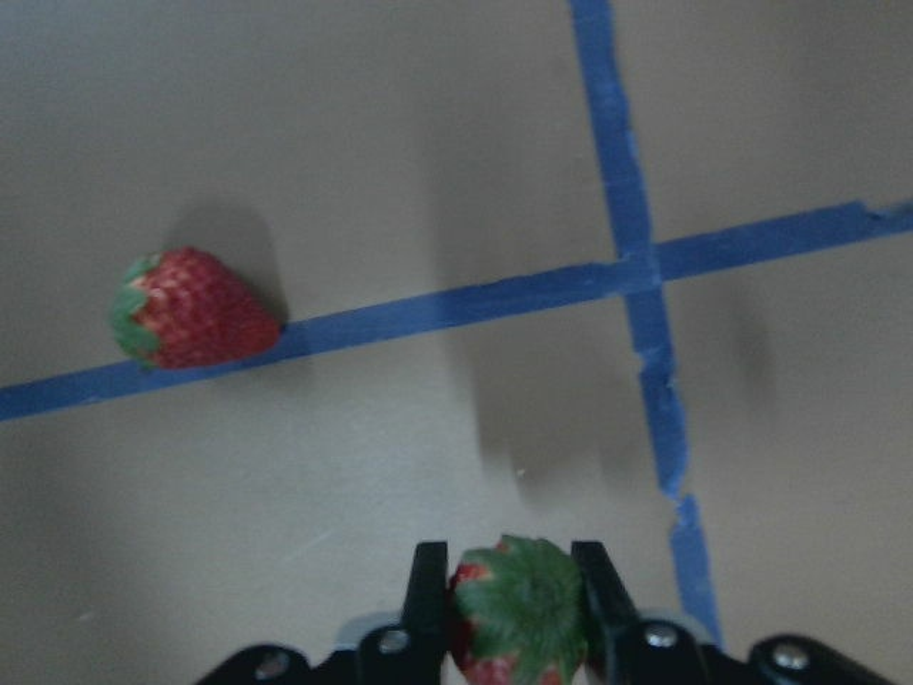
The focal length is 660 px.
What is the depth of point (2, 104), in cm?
17.4
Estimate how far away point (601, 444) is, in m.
0.178
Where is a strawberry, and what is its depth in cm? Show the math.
Location: (181, 313)
Edge pixels: (180, 249), (202, 365)
Apparent size = √((202 - 180)² + (365 - 249)²) = 118 px
Real size ≈ 2.9 cm
Distance from the camera = focal length × real size / apparent size = 660 × 2.9 / 118 = 16.2 cm
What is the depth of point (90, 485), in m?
0.199
